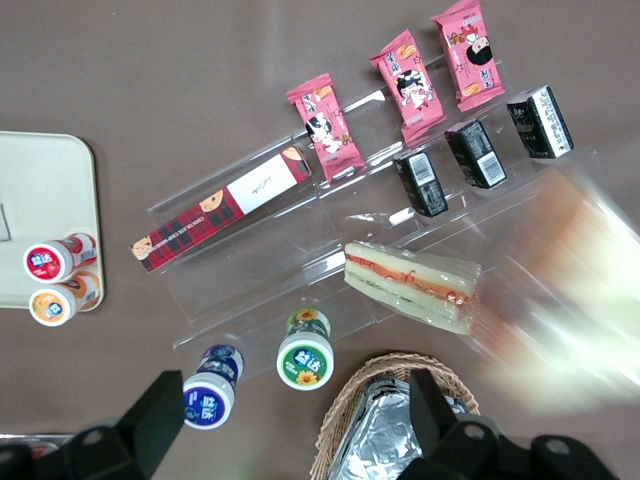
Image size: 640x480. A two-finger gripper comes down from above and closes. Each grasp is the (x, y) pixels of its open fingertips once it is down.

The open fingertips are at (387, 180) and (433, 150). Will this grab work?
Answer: Yes

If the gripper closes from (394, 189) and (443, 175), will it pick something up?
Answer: Yes

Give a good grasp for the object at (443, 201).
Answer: [[397, 192], [439, 171]]

